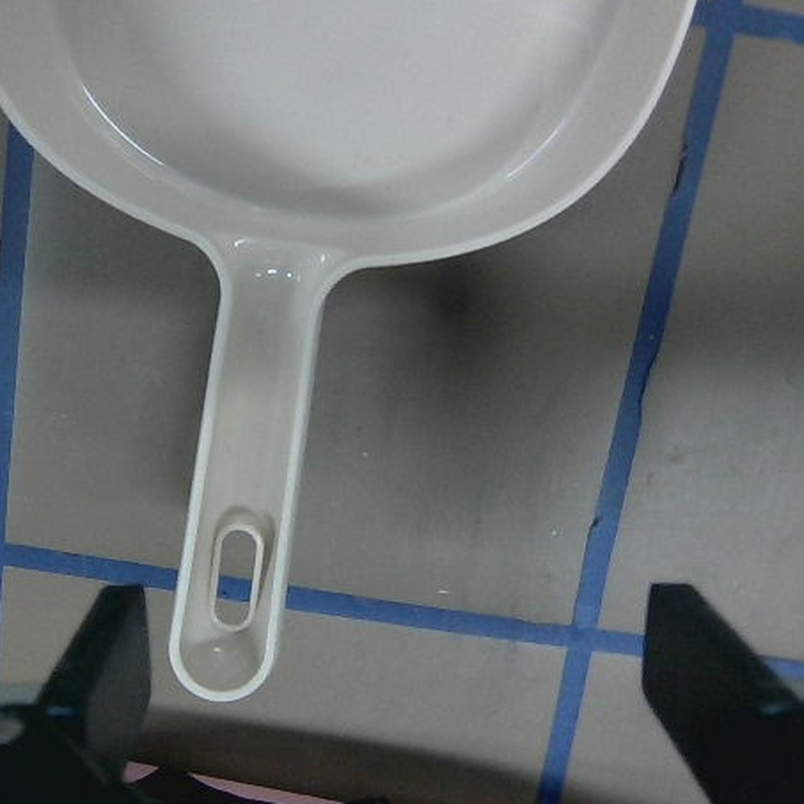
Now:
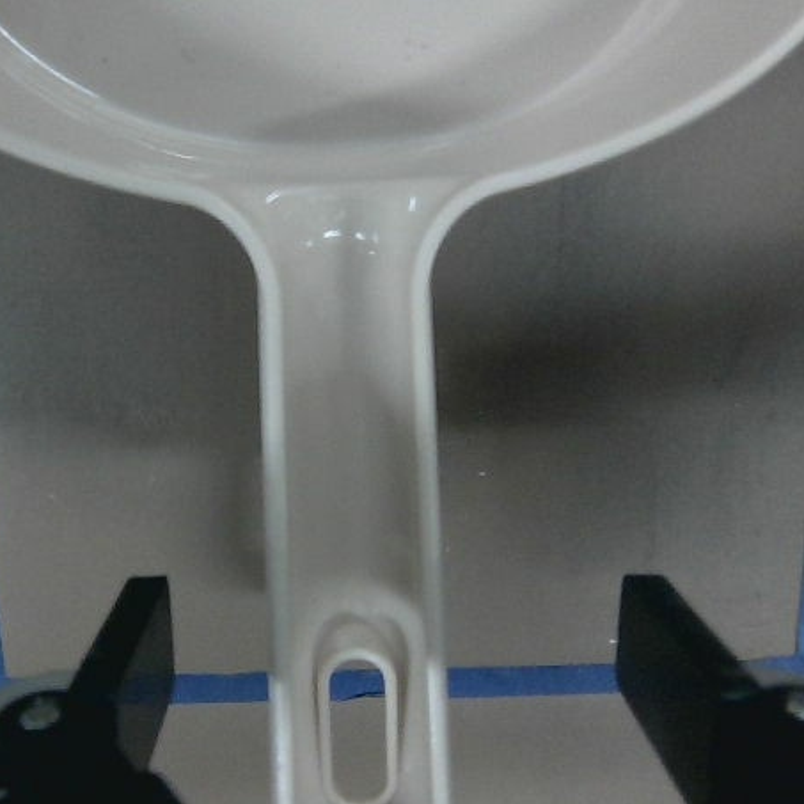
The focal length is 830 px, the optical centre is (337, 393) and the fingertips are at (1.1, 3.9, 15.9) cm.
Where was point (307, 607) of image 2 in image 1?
[217, 498]
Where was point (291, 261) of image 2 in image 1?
[244, 285]
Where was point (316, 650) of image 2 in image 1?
[218, 523]
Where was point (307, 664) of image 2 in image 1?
[211, 530]
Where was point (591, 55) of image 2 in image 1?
[474, 187]
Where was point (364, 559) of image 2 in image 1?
[261, 474]
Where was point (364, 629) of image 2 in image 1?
[251, 516]
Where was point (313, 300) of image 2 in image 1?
[252, 311]
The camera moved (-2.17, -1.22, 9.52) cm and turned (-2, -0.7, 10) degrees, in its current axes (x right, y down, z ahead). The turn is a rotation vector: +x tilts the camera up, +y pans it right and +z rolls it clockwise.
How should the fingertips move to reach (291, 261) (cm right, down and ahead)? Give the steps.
Match in image 1: (244, 285)
Lens distortion: small
With the camera's turn undone = (244, 285) rotated by (2, 0.7, -10) degrees = (234, 273)
Parallax in x = 234 - 291 = -57 px
Pixels from centre = 234 - 337 = -103 px
Depth = (focal length · move right - pixels from centre · move ahead) / parallax = (830 · (-2.17) - (-103) · 9.52) / (-57) = (-1801.1 - (-980.56)) / (-57) = -820.54 / (-57) = 14.4 cm
Right of the camera = (x - centre x) · depth / focal length = (291 - 337) · 14.4 / 830 = -0.8 cm
Down from the camera = (y - centre y) · depth / focal length = (261 - 393) · 14.4 / 830 = -2.3 cm
Offset = (right, down, depth) - fingertips = (-0.8, -2.3, 14.4) - (1.1, 3.9, 15.9) = (-1.9, -6.2, -1.5) cm
Would the fingertips close on that exact spot? no
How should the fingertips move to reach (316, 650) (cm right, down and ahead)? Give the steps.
Match in image 1: (218, 523)
Lens distortion: small
With the camera's turn undone = (218, 523) rotated by (2, 0.7, -10) degrees = (251, 511)
Parallax in y = 511 - 650 = -139 px
Pixels from centre = 511 - 393 = 118 px
Depth = (focal length · move down - pixels from centre · move ahead) / parallax = (830 · (-1.22) - 118 · 9.52) / (-139) = (-1012.6 - 1123.36) / (-139) = -2135.96 / (-139) = 15.4 cm
Right of the camera = (x - centre x) · depth / focal length = (316 - 337) · 15.4 / 830 = -0.4 cm
Down from the camera = (y - centre y) · depth / focal length = (650 - 393) · 15.4 / 830 = 4.8 cm
Offset = (right, down, depth) - fingertips = (-0.4, 4.8, 15.4) - (1.1, 3.9, 15.9) = (-1.5, 0.9, -0.5) cm
Would the fingertips close on that exact spot? yes
